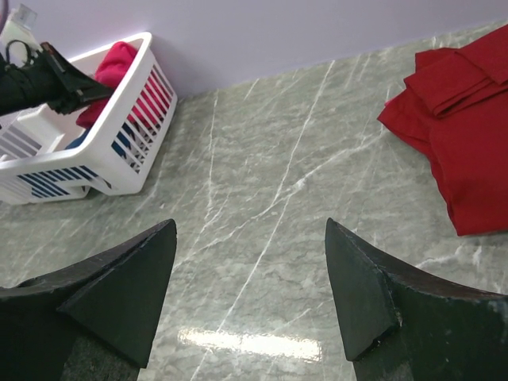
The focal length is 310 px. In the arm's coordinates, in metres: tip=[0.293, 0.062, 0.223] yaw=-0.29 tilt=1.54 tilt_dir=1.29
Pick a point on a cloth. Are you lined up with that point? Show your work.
Cloth: at (450, 111)
Where the gripper would land if lowered straight down: (341, 332)
Offset right in the image ≈ 0.163 m
Offset up in the image ≈ 0.200 m
Image right, in the arm's axes = (cos(yaw), sin(yaw)) = (cos(-0.29), sin(-0.29)) = (0.958, -0.286)
Image up, in the arm's axes = (-sin(yaw), cos(yaw)) = (0.286, 0.958)
Move = offset right × image right + offset up × image up = 0.163 × (0.958, -0.286) + 0.200 × (0.286, 0.958) = (0.213, 0.145) m
Target = tip + move = (0.293, 0.062) + (0.213, 0.145) = (0.506, 0.207) m
Length of the move = √(0.213² + 0.145²) = 0.258 m
Lined up (within 0.02 m)? 0.258 ≥ 0.02, so no
